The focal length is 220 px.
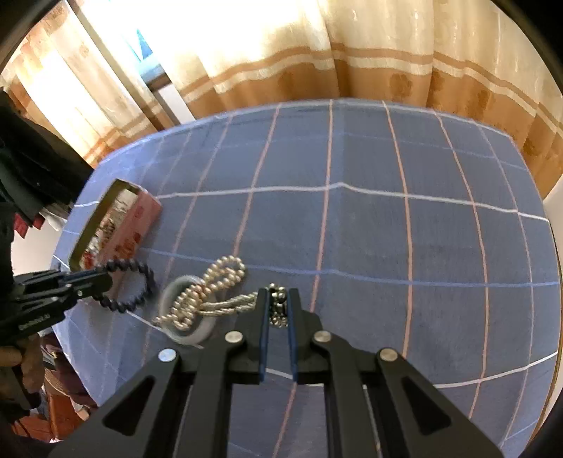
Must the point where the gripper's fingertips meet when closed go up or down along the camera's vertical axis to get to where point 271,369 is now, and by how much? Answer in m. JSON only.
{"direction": "down", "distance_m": 0.073}

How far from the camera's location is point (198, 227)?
254 mm

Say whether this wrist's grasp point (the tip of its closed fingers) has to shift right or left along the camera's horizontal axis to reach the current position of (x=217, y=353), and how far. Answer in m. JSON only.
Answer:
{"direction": "left", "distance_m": 0.022}

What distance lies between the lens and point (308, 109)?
0.30 meters

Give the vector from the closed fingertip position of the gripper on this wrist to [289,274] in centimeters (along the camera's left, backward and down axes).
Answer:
(-1.2, -6.4, -0.5)

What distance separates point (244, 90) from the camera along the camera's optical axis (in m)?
0.58

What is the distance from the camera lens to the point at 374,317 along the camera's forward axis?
156 millimetres

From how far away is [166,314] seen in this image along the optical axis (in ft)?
0.67

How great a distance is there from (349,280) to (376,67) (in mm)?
617

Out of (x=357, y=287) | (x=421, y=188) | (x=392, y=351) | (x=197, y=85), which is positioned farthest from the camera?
(x=197, y=85)

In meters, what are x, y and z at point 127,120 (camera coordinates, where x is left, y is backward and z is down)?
(0.625, -0.644, -0.504)

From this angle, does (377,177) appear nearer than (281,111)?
Yes

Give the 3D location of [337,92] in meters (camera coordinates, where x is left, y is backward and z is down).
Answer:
(-0.195, -0.535, -0.458)

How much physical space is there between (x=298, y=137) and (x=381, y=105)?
6.06 inches

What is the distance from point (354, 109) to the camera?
0.27 metres

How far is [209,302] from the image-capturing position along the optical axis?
0.19 metres

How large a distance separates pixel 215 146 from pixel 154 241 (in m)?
0.18

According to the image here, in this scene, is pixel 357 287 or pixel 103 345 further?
pixel 103 345

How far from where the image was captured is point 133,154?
43.5 centimetres

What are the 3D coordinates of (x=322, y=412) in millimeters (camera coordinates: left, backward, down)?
(-38, -130, 140)

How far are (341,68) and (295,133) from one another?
0.44 metres

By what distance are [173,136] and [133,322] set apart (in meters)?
0.37

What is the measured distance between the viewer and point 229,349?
0.07m

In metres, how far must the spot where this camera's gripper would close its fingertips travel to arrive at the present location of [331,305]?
0.06

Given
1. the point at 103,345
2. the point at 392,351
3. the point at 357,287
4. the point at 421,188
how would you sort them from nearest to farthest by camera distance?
the point at 392,351, the point at 357,287, the point at 421,188, the point at 103,345

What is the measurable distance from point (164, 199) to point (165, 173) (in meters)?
0.07
